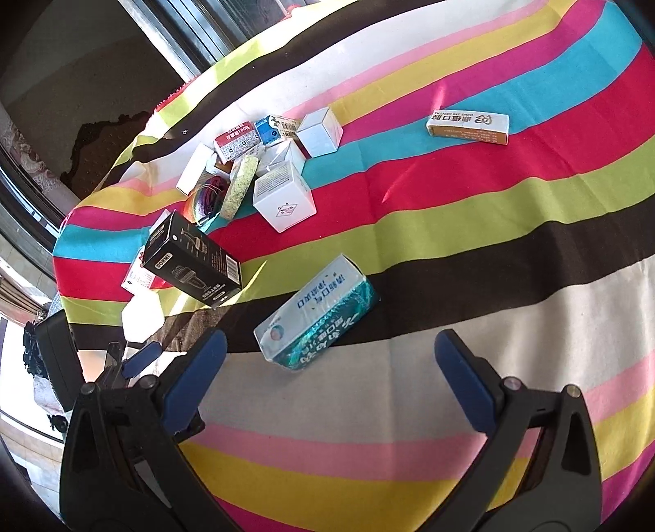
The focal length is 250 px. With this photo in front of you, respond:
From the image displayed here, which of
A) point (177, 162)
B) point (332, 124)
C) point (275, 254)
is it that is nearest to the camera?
point (275, 254)

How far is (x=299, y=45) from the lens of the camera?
0.268 m

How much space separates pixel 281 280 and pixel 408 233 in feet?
0.340

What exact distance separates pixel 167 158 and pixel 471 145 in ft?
1.680

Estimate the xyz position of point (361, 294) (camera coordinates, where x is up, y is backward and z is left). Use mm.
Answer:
(-20, -138, -16)

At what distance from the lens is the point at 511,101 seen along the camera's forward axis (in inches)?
7.18

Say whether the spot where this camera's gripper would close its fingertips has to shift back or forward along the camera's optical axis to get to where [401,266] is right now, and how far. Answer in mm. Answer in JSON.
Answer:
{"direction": "forward", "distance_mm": 29}

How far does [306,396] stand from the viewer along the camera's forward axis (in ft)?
0.452

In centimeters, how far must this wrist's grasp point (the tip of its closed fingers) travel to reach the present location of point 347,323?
1.9

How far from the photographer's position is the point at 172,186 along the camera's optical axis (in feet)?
1.275

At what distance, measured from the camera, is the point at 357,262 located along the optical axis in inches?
6.90

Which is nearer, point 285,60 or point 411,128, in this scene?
point 411,128

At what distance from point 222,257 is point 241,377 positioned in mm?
99

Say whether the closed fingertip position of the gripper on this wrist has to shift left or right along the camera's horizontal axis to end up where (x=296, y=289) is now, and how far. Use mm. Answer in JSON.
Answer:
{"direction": "left", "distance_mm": 28}

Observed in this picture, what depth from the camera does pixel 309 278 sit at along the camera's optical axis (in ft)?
0.610

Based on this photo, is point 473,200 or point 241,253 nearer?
point 473,200

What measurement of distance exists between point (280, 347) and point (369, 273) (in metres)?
0.075

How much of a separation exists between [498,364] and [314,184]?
223 millimetres

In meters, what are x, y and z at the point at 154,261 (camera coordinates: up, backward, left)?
(-0.003, -0.151, 0.130)

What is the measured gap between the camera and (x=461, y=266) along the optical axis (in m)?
0.140

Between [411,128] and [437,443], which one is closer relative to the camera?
[437,443]

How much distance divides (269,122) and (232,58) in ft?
0.676

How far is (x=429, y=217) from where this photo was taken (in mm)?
169

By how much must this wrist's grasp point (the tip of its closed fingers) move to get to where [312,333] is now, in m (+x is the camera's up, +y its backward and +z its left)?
(-0.005, -0.005, 0.012)

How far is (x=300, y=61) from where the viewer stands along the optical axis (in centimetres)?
28.4

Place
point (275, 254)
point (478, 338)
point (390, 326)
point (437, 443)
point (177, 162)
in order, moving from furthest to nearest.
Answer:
point (177, 162)
point (275, 254)
point (390, 326)
point (478, 338)
point (437, 443)

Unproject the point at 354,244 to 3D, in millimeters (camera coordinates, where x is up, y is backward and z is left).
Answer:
(10, -185, -16)
